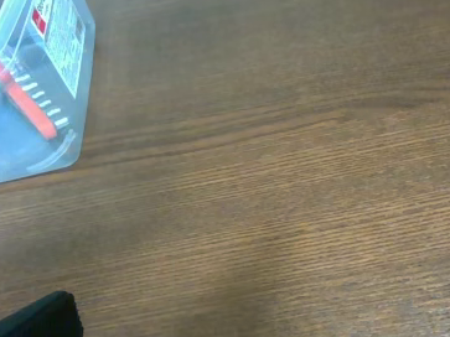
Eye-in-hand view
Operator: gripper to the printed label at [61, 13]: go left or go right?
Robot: left
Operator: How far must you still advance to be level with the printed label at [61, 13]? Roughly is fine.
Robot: 22 cm
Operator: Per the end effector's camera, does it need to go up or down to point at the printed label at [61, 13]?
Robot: up
